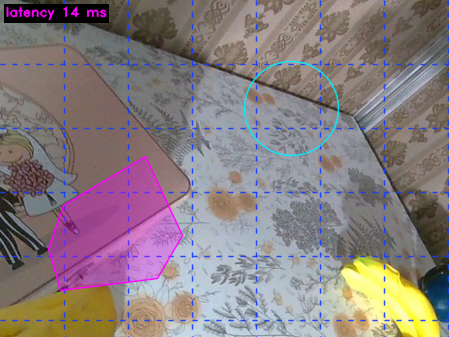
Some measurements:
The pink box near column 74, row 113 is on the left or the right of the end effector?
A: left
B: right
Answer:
A
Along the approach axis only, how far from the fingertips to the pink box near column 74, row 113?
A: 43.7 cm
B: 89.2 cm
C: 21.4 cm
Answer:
C
